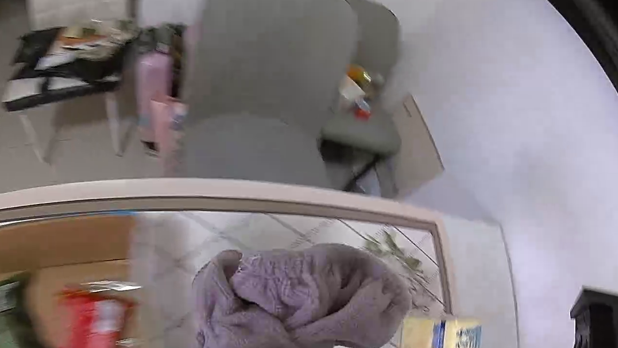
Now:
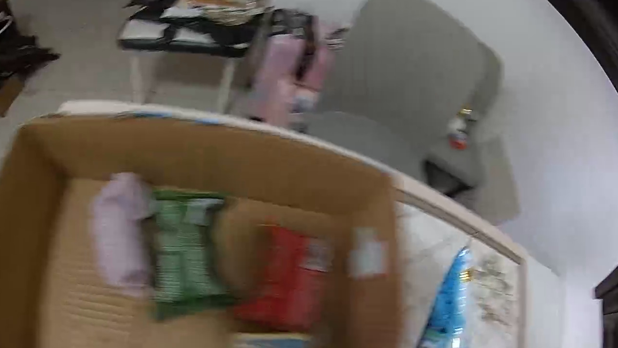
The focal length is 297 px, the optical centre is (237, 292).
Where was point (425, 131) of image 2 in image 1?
[312, 111]
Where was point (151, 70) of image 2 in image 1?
[50, 118]
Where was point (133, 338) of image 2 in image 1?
out of view
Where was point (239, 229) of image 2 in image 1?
[53, 298]
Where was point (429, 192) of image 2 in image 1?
[281, 186]
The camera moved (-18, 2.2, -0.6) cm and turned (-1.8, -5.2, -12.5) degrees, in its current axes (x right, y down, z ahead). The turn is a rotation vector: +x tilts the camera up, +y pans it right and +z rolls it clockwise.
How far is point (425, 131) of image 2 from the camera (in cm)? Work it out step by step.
Match in image 1: (312, 111)
Lens distortion: too large to triangulate
Estimated depth ~ 64.0 cm
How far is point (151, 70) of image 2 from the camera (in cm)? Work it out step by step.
Match in image 1: (50, 118)
Lens distortion: too large to triangulate
Estimated depth ~ 105.1 cm
